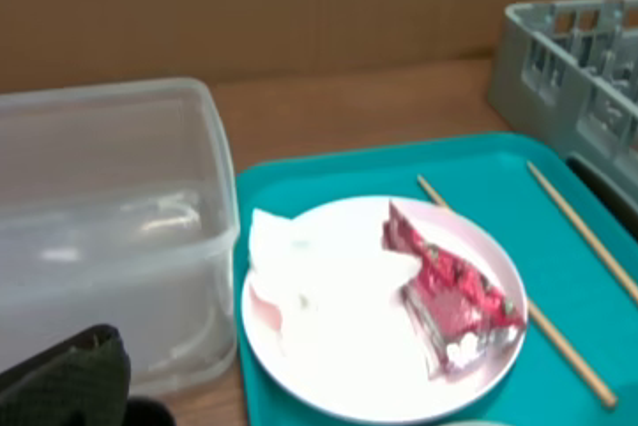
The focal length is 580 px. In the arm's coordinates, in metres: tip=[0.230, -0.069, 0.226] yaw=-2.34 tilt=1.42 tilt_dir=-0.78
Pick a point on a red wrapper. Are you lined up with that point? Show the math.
Red wrapper: pixel (463, 311)
Going straight down, the gripper lands: below the image
Offset right in the image ≈ 0.053 m
Offset up in the image ≈ 0.172 m
Image right, in the arm's axes = (cos(yaw), sin(yaw)) = (cos(-2.34), sin(-2.34)) = (-0.696, -0.718)
Image up, in the arm's axes = (-sin(yaw), cos(yaw)) = (0.718, -0.696)
Move = offset right × image right + offset up × image up = 0.053 × (-0.696, -0.718) + 0.172 × (0.718, -0.696) = (0.087, -0.158) m
Goal = tip + move = (0.230, -0.069) + (0.087, -0.158) = (0.317, -0.227) m
Distance to move = √(0.087² + (-0.158)²) = 0.180 m
Lined up (within 0.02 m)? 0.180 ≥ 0.02, so no
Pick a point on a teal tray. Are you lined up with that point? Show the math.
Teal tray: pixel (541, 400)
Going straight down, the gripper lands: below the image
Offset right in the image ≈ 0.105 m
Offset up in the image ≈ 0.140 m
Image right, in the arm's axes = (cos(yaw), sin(yaw)) = (cos(-2.34), sin(-2.34)) = (-0.696, -0.718)
Image up, in the arm's axes = (-sin(yaw), cos(yaw)) = (0.718, -0.696)
Move = offset right × image right + offset up × image up = 0.105 × (-0.696, -0.718) + 0.140 × (0.718, -0.696) = (0.027, -0.173) m
Goal = tip + move = (0.230, -0.069) + (0.027, -0.173) = (0.257, -0.242) m
Distance to move = √(0.027² + (-0.173)²) = 0.175 m
Lined up (within 0.02 m)? 0.175 ≥ 0.02, so no
